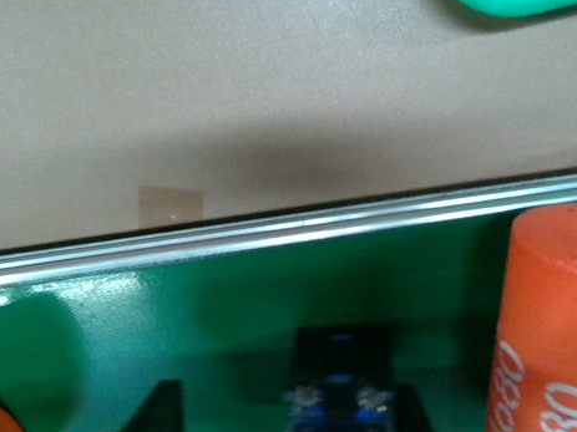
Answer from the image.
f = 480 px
[request] Need depth of the point at (534, 6) from the camera.
[A] 16.4 cm
[B] 33.2 cm
[C] 8.1 cm
[reply] [A]
[request] In this picture, how far from the camera is the point at (243, 245)?
[A] 5.2 cm
[B] 15.0 cm
[C] 8.9 cm
[D] 25.5 cm
[reply] [B]
[request] Compute the depth of the point at (373, 16) in camera coordinates.
[A] 6.0 cm
[B] 10.7 cm
[C] 34.2 cm
[D] 19.2 cm
[reply] [D]
[request] Which lies at the greater depth: the point at (276, 321) or the point at (251, 4)?
[A] the point at (251, 4)
[B] the point at (276, 321)
[reply] [A]
[request] depth from camera for the point at (472, 352)
[A] 149.5 cm
[B] 69.9 cm
[C] 15.3 cm
[D] 32.7 cm
[reply] [C]
[request] How far is the point at (495, 10) located from the point at (534, 6)?
[A] 1.4 cm
[B] 2.9 cm
[reply] [A]
